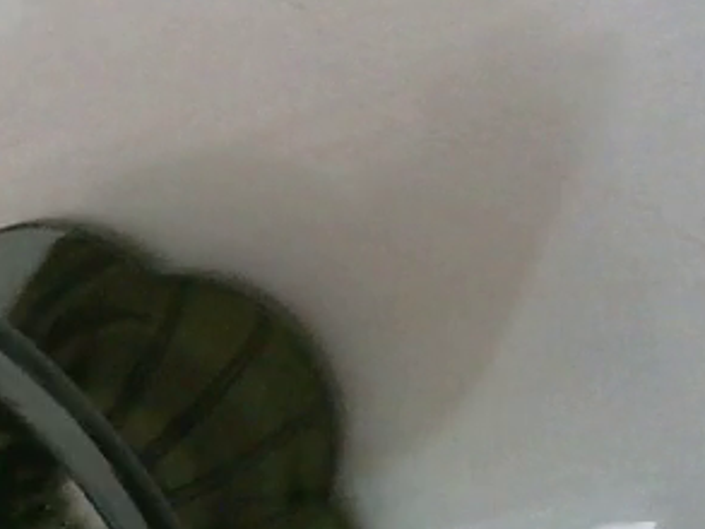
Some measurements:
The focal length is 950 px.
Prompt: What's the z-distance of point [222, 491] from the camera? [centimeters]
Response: 14.6cm

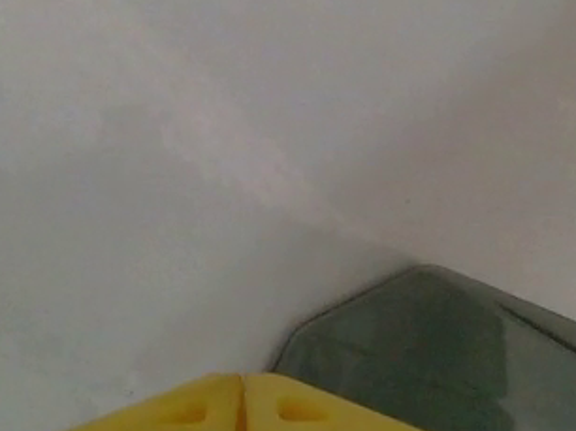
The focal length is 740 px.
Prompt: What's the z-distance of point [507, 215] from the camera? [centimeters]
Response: 18.8cm

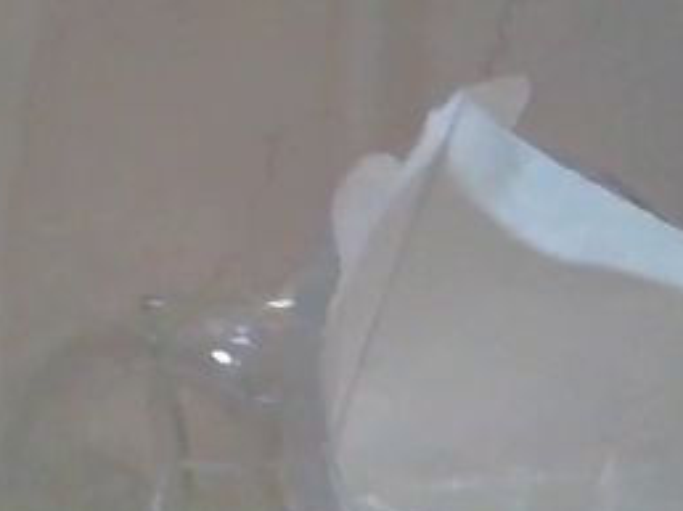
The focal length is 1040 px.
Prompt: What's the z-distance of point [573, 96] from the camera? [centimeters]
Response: 48.8cm

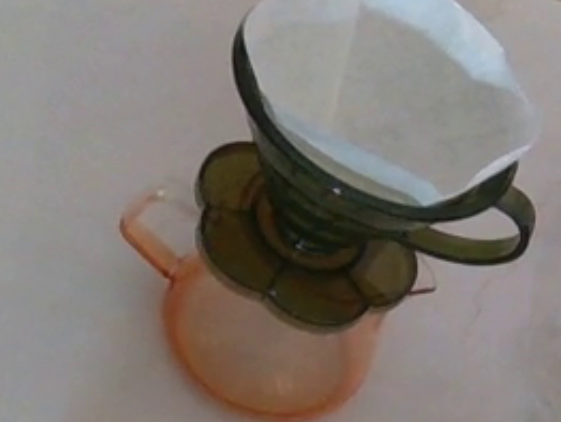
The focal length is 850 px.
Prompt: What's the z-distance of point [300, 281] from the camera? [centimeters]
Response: 32.4cm

